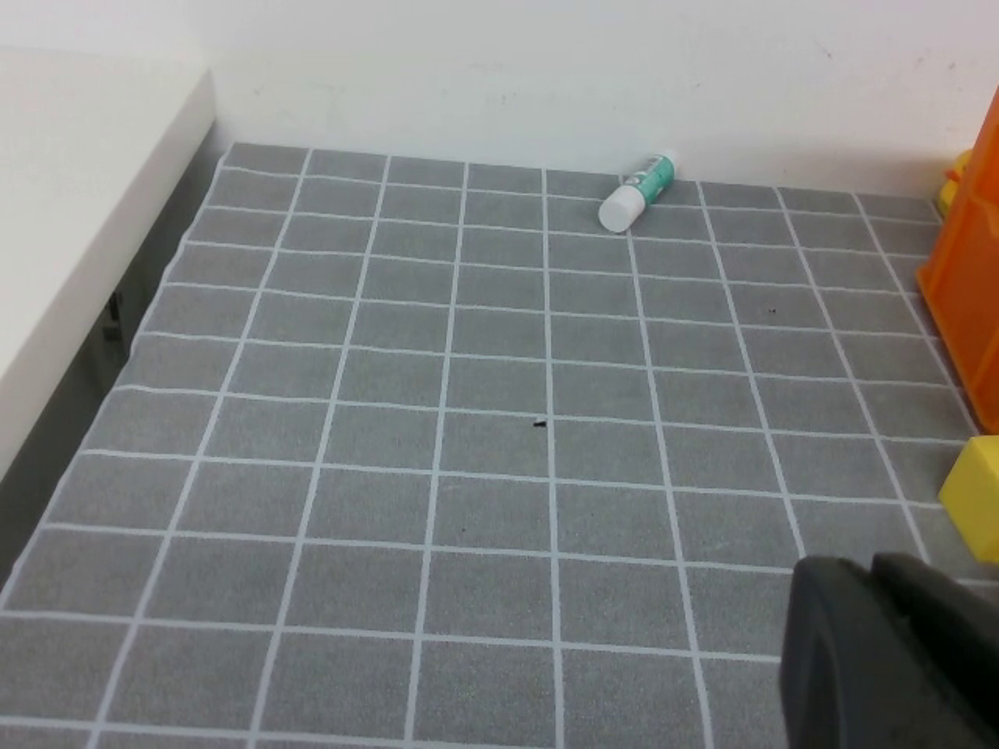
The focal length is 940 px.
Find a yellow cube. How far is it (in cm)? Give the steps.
Pixel: (970, 495)
Opposite edges: (969, 442), (969, 546)
Apparent size = 546 − 442 = 104 px
Real size ≈ 4.0 cm
Depth = focal length × real size / apparent size = 940 × 4.0 / 104 = 36.2 cm
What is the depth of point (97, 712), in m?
0.283
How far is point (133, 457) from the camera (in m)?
0.361
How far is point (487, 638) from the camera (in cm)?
31.5
